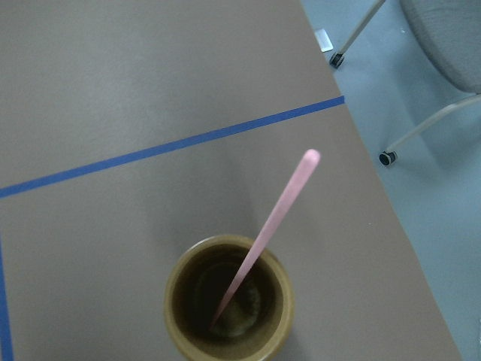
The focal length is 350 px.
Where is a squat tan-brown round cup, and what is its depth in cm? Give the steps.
Location: (219, 242)
Endpoints: (164, 298), (292, 298)
Size in pixels = 292 - 164 = 128 px
True size ~ 8.1 cm
Distance = focal length * true size / size in pixels = 350 * 8.1 / 128 = 22.1 cm
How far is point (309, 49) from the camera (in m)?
0.437
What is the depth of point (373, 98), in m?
1.388
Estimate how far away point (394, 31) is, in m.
1.500
